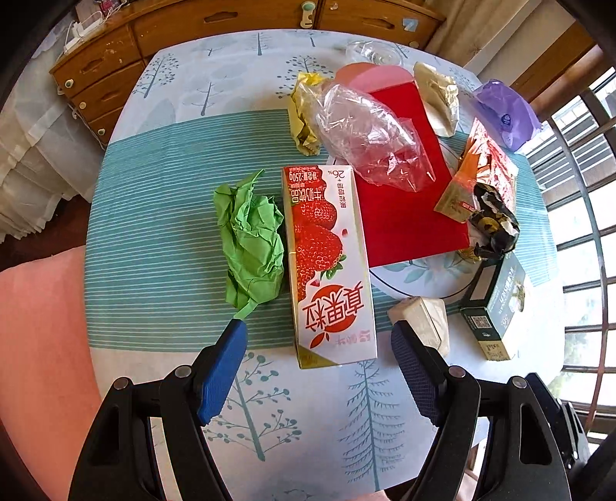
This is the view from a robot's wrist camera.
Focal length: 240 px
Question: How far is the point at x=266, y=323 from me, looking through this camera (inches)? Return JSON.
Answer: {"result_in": 6.4}

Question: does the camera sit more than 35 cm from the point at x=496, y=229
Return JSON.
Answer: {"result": false}

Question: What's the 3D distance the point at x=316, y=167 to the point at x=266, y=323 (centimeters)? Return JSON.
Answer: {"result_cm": 11.4}

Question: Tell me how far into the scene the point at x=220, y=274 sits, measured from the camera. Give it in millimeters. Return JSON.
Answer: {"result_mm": 162}

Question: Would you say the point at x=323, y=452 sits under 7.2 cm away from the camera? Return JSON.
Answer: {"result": false}

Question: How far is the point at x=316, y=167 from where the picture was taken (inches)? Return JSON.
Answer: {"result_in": 6.0}

